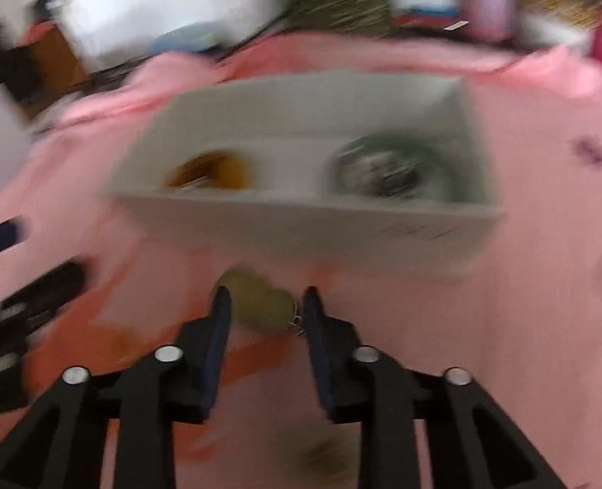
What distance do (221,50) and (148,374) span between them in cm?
41.4

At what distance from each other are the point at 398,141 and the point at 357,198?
0.05 m

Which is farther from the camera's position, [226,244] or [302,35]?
[302,35]

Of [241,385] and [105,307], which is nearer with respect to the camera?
[241,385]

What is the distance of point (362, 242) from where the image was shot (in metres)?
0.11

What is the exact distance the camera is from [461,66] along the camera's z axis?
0.634ft

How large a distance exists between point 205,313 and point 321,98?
0.13 m

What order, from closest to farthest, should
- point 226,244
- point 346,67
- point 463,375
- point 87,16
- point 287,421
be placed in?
point 463,375
point 287,421
point 226,244
point 346,67
point 87,16

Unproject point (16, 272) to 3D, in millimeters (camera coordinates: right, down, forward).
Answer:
(-256, 33, 190)

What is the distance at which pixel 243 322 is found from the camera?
5.13 inches

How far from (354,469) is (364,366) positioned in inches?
2.07

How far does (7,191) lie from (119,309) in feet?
0.90

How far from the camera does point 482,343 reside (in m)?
0.10

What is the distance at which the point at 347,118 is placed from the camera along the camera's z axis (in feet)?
0.57

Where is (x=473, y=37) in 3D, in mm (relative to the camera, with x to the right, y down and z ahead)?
(202, -220, 245)

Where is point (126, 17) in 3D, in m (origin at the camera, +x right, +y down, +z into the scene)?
(-0.304, -0.409, 0.374)

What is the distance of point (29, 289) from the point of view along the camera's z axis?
90mm

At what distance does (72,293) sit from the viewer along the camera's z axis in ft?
0.36

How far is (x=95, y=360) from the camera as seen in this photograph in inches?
5.23

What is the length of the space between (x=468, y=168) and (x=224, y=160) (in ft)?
0.44

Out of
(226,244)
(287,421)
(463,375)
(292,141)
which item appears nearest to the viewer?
(463,375)

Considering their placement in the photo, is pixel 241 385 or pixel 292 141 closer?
pixel 241 385

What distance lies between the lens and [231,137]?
0.21 meters
